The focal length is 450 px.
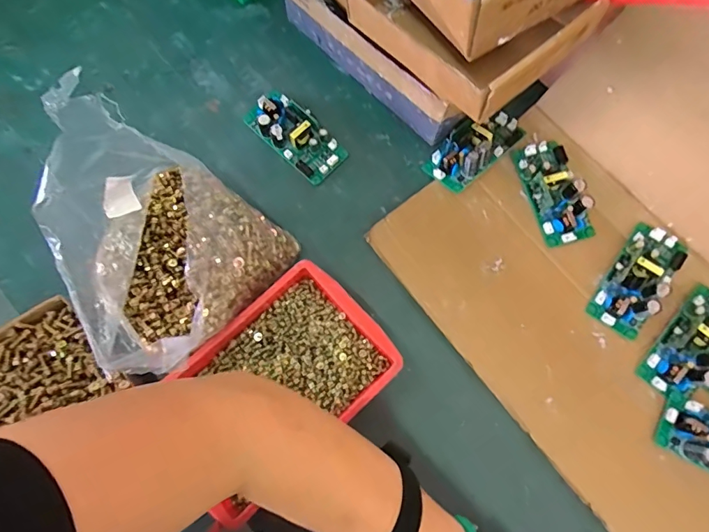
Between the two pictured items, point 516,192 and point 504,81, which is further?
point 516,192

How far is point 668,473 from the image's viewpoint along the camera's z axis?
1.377 feet

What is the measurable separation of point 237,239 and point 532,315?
0.303m

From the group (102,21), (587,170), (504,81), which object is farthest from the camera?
(102,21)

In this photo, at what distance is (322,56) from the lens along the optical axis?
20.94 inches

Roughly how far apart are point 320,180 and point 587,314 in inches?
12.45

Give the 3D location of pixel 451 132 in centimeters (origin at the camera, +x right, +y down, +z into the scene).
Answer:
(10.7, -14.7, 49.3)

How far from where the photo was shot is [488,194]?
492mm

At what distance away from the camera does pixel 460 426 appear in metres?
0.432

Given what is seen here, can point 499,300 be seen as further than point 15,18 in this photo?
No

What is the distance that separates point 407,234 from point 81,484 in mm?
358

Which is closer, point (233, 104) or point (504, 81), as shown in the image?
point (504, 81)

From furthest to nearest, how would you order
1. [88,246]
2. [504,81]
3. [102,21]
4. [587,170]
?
[102,21] > [587,170] > [88,246] > [504,81]

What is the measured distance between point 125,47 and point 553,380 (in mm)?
618

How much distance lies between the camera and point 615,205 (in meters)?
0.487

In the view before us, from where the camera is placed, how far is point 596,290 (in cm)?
46.6

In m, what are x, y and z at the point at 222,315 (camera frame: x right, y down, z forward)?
(-0.114, 0.043, 0.387)

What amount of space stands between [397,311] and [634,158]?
0.987ft

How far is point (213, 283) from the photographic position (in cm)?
39.1

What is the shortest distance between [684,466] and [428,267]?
30.2 cm

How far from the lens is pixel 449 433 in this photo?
0.431 meters

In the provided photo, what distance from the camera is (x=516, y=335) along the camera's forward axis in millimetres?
454

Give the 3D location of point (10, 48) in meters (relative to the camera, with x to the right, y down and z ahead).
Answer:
(-0.408, -0.258, 0.530)
